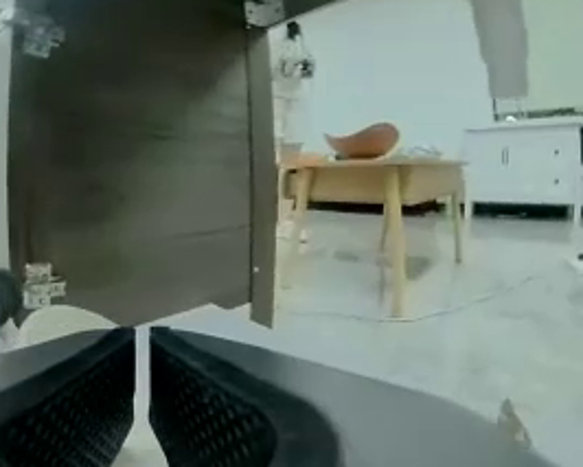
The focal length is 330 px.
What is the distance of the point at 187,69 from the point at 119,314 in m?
0.356

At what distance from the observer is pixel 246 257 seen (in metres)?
0.572

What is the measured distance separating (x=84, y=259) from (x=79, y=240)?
25 mm

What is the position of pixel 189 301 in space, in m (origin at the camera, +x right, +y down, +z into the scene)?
(-0.143, 0.104, 0.480)

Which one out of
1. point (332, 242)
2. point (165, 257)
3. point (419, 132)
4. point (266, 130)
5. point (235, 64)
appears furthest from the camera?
point (419, 132)

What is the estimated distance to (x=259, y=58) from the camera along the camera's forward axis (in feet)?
1.789

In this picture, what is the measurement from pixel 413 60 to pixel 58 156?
4.070 meters

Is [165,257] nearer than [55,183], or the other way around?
[55,183]

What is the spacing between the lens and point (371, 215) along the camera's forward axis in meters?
3.555

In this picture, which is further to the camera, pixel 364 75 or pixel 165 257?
pixel 364 75

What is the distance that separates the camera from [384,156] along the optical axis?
1035 mm

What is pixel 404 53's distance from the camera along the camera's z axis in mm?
3594

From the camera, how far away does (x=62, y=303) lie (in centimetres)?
31.7

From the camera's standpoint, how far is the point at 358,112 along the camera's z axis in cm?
396.9

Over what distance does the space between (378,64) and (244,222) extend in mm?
3876

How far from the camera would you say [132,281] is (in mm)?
394

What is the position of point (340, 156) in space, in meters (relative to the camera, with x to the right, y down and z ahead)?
(0.162, -0.236, 1.093)
